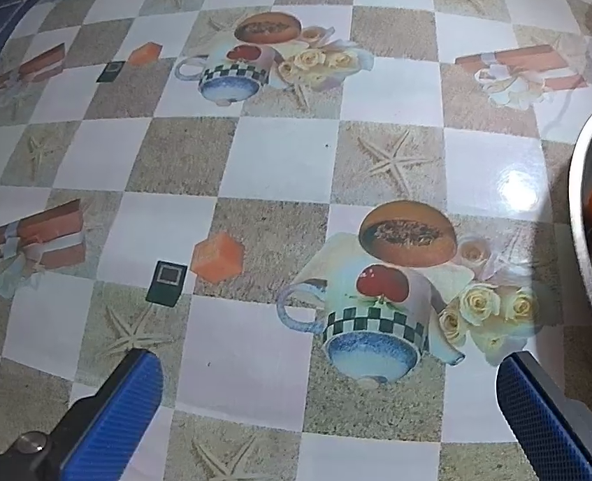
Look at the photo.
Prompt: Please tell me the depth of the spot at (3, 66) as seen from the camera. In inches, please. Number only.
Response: 13.9

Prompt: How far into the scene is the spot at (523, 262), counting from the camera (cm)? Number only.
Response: 21.1

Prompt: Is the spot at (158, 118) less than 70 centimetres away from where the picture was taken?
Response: Yes.

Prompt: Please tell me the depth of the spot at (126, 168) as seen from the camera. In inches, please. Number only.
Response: 10.6

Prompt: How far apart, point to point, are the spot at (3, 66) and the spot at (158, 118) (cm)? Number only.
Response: 24.8

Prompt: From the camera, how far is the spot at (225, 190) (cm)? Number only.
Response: 25.2

